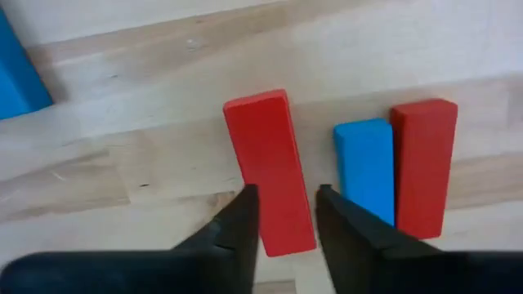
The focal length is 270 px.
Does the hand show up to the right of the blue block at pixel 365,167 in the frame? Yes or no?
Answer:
no
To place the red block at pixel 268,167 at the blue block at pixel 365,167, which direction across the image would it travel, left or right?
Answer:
right
